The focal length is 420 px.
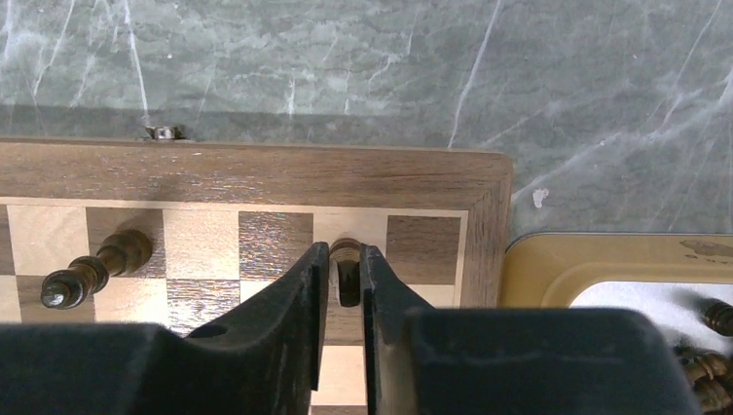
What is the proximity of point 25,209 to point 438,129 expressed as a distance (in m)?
0.18

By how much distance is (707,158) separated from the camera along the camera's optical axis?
0.21m

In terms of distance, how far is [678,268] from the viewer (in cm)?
16.0

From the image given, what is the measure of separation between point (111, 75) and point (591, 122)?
0.22 m

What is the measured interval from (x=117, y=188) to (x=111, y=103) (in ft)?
0.14

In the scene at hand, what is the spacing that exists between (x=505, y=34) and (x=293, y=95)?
9.9 cm

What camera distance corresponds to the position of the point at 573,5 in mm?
187

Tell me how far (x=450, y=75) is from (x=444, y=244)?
0.08 metres

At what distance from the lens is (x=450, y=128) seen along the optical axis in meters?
0.20

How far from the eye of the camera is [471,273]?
18.4 centimetres

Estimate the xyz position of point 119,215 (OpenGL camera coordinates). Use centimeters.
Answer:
(-10.0, -0.3, -16.9)

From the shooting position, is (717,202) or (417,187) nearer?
(417,187)

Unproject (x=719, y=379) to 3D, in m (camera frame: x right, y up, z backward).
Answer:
(0.180, -0.088, -0.217)

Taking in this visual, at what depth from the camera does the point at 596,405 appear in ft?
0.10

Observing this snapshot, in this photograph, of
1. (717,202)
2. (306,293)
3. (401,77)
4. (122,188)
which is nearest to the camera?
(306,293)

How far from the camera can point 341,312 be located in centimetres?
18.4

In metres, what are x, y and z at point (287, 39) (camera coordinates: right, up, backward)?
(-0.034, 0.073, -0.182)

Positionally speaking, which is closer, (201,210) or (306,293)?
(306,293)

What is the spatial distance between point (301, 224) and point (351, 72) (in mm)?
71

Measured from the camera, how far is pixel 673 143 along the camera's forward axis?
0.668ft

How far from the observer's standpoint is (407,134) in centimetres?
19.4

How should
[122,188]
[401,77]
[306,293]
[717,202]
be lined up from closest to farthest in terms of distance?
[306,293]
[122,188]
[401,77]
[717,202]

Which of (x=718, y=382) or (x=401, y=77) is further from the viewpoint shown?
(x=718, y=382)
